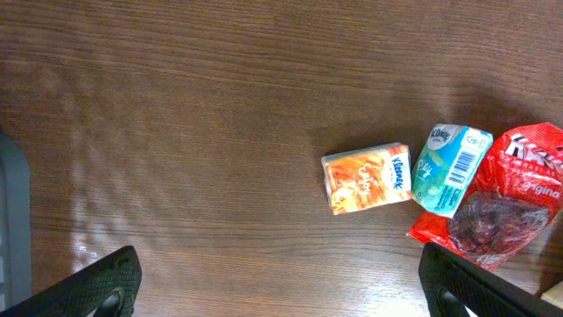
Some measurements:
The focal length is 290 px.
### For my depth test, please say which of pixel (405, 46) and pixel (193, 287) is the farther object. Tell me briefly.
Pixel (193, 287).

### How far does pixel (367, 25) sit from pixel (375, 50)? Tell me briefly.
roughly 0.9 inches

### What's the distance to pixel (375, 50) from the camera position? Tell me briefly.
I'd say 10.3 inches.

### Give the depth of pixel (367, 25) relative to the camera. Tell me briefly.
Maybe 10.1 inches.

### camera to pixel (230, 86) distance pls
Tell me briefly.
That's 10.5 inches.

